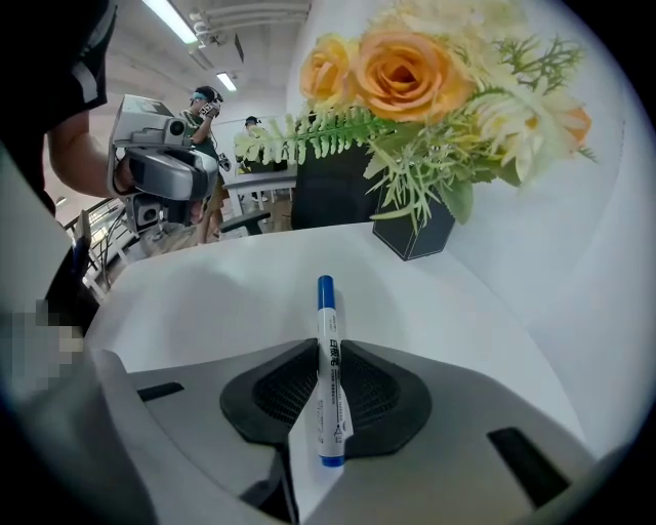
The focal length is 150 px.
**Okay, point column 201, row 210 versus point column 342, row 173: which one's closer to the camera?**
point column 201, row 210

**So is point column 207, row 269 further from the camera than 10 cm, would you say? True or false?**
true

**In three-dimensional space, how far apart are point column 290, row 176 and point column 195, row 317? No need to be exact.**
about 96 cm

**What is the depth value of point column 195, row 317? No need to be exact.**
about 12 cm

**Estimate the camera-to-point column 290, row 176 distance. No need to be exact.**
about 86 cm

